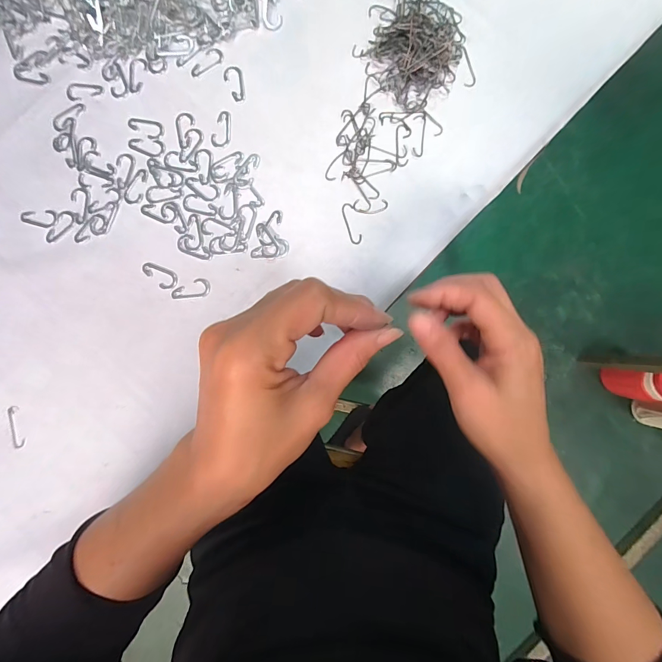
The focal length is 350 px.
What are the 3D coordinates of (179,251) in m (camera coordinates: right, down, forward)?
(-0.148, -0.077, 0.336)

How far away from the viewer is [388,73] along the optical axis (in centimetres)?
33.3

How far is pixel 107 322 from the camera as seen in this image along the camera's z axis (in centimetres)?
34.1

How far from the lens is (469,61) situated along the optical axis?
0.336 m

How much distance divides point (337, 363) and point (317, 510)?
232 millimetres

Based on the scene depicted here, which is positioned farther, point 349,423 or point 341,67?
point 349,423

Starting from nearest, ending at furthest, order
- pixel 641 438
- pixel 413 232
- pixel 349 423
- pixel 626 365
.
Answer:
pixel 413 232
pixel 349 423
pixel 626 365
pixel 641 438

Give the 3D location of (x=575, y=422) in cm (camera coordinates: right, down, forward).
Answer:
(76.2, 28.4, 107.7)

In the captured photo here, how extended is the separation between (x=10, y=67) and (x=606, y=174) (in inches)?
56.51

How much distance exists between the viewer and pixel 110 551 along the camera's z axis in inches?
7.20

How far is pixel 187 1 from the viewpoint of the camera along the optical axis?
1.118 ft

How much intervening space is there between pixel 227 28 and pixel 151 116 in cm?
11.5

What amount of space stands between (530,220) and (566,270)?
202mm

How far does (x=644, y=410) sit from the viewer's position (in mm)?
1020

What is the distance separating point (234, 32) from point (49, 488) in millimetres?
483

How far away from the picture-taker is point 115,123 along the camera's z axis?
1.131ft

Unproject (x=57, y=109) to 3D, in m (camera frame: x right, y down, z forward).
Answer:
(-0.274, -0.222, 0.346)

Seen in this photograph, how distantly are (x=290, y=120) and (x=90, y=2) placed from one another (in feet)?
0.729

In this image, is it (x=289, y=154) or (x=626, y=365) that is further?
(x=626, y=365)

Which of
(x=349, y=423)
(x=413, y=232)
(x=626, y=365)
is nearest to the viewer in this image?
(x=413, y=232)

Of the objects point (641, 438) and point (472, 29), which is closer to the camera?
point (472, 29)

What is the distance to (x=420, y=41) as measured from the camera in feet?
1.048

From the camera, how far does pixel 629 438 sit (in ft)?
3.564
